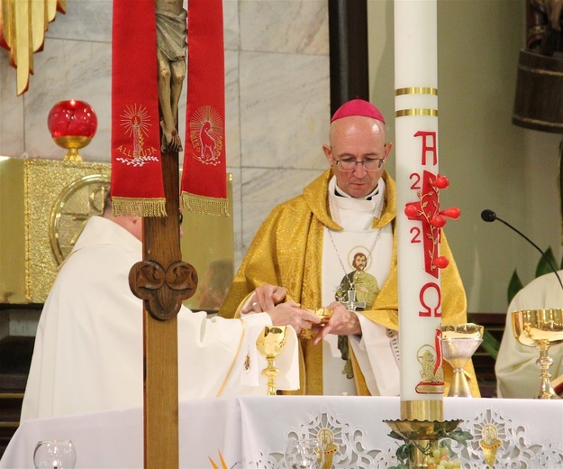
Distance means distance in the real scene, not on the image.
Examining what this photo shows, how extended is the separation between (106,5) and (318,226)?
3.15m

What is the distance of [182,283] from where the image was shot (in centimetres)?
645

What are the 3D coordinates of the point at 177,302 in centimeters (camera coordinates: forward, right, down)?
(641, -27, 17)

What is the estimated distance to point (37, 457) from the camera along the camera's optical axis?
20.7 feet

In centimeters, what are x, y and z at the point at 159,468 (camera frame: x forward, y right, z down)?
(627, -30, 58)

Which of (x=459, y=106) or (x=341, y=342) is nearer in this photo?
(x=341, y=342)

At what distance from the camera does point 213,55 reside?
262 inches

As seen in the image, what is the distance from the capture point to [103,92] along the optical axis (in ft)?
44.5

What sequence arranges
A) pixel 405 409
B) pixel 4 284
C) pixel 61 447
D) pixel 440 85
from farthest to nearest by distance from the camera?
pixel 440 85 > pixel 4 284 > pixel 61 447 > pixel 405 409

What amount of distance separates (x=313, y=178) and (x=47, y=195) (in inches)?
85.6

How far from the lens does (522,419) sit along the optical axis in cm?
777

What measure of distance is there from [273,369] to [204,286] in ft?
15.1

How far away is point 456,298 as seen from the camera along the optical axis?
10398 millimetres

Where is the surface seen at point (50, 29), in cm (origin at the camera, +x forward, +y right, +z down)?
(1350, -124, -110)

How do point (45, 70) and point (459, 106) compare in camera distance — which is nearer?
point (45, 70)

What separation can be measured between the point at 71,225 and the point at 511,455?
5.47 meters

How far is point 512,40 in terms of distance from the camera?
1753cm

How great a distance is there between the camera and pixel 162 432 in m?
6.29

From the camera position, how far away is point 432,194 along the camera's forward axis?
5203 mm

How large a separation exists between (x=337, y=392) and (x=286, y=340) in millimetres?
1495

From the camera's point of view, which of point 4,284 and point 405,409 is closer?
point 405,409

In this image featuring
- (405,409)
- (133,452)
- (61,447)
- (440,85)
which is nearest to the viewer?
(405,409)

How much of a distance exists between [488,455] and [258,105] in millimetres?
7035
